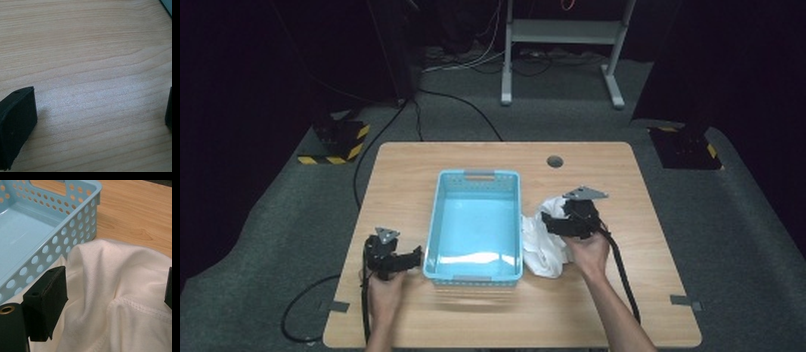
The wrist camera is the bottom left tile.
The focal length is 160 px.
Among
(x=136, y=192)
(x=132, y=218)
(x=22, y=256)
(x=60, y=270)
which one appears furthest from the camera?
(x=136, y=192)

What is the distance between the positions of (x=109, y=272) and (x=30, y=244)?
20.0 cm

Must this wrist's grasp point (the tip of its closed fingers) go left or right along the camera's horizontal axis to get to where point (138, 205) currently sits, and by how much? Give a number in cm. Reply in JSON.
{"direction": "right", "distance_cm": 8.5}

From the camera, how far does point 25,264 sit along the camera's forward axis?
0.471ft

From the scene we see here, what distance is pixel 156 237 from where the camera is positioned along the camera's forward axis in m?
0.251

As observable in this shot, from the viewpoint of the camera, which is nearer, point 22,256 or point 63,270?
point 63,270

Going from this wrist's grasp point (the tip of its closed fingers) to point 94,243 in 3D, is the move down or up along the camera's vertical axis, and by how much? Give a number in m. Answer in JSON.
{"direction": "up", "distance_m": 0.021}

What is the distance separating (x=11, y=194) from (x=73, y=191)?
0.153 m

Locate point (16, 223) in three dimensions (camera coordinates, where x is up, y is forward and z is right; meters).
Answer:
(0.077, 0.296, -0.126)

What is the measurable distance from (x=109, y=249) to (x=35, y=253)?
3.08 inches

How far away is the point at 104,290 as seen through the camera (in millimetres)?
97

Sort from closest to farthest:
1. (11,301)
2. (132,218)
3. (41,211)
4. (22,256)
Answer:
1. (11,301)
2. (22,256)
3. (132,218)
4. (41,211)

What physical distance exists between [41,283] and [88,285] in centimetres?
2.7

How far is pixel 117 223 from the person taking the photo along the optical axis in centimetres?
27.7

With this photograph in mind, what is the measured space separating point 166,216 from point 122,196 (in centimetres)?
10.2

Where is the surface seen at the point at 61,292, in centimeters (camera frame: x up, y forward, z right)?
(-1.5, 9.1, -1.4)

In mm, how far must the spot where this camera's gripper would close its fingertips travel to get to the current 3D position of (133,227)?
185

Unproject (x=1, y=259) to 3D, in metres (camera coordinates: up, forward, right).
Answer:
(0.009, 0.251, -0.127)

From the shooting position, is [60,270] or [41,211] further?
[41,211]

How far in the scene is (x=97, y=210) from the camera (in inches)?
11.99

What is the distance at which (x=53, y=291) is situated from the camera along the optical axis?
8.0 cm

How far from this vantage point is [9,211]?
31.8 cm

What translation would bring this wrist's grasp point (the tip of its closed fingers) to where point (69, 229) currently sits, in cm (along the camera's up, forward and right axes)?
(4.8, 7.0, -3.8)

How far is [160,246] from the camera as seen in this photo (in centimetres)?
23.9

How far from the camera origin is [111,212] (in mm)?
295

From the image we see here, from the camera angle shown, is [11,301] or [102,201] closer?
[11,301]

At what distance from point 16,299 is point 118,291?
10.1cm
